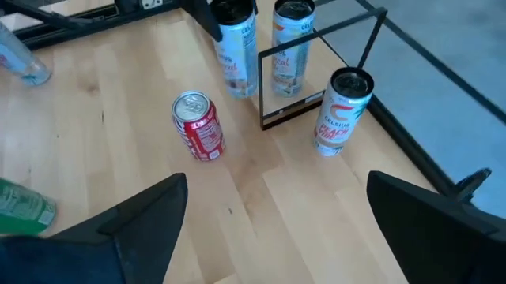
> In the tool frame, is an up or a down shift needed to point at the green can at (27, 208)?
down
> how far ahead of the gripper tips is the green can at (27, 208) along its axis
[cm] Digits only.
21.0
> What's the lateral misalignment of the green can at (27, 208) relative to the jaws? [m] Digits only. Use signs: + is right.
-0.332
